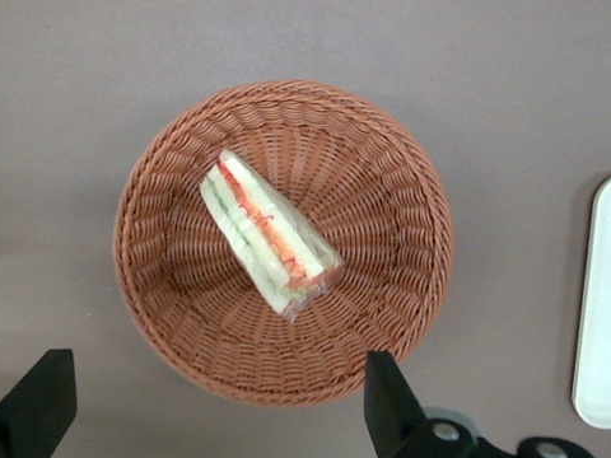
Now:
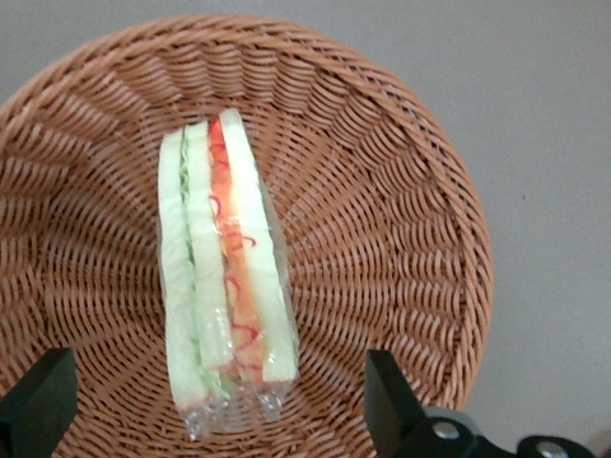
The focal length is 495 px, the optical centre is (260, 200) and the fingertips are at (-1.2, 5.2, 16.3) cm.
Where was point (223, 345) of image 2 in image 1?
[283, 275]
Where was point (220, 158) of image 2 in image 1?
[233, 181]
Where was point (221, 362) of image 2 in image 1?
[286, 283]
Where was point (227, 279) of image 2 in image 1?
[269, 243]
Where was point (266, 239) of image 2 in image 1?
[277, 211]
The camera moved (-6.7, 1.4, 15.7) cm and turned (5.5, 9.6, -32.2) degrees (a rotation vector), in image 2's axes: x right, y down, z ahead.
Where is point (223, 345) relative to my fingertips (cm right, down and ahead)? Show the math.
In image 1: (283, 275)
Lens distortion: small
With the camera's turn undone = (283, 275) rotated by (-5.5, -9.6, 32.2) degrees = (145, 301)
Shift in x = 145 − 223 = -78 px
Pixels from centre = 145 − 260 = -115 px
Depth = (focal length × move right − pixels from centre × move ahead) / shift = (495 × (-6.7) − (-115) × 15.7) / (-78) = (-3316.5 − (-1805.5)) / (-78) = -1511 / (-78) = 19.4 cm
Right of the camera = (x − centre x) × depth / focal length = (223 − 260) × 19.4 / 495 = -1.5 cm
Down from the camera = (y − centre y) × depth / focal length = (345 − 200) × 19.4 / 495 = 5.7 cm
Offset = (right, down, depth) − fingertips = (-1.5, 5.7, 19.4) − (-1.2, 5.2, 16.3) = (-0.3, 0.5, 3.1) cm
Between the fingers? no
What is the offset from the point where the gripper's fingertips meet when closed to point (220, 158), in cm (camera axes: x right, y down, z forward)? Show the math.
In image 1: (233, 181)
Lens distortion: small
With the camera's turn undone = (233, 181) rotated by (-5.5, -9.6, 32.2) degrees = (154, 191)
Shift in x = 154 − 220 = -66 px
Pixels from centre = 154 − 260 = -106 px
Depth = (focal length × move right − pixels from centre × move ahead) / shift = (495 × (-6.7) − (-106) × 15.7) / (-66) = (-3316.5 − (-1664.2)) / (-66) = -1652.3 / (-66) = 25.0 cm
Right of the camera = (x − centre x) × depth / focal length = (220 − 260) × 25.0 / 495 = -2.0 cm
Down from the camera = (y − centre y) × depth / focal length = (158 − 200) × 25.0 / 495 = -2.1 cm
Offset = (right, down, depth) − fingertips = (-2.0, -2.1, 25.0) − (-1.2, 5.2, 16.3) = (-0.8, -7.3, 8.7) cm
Between the fingers? no
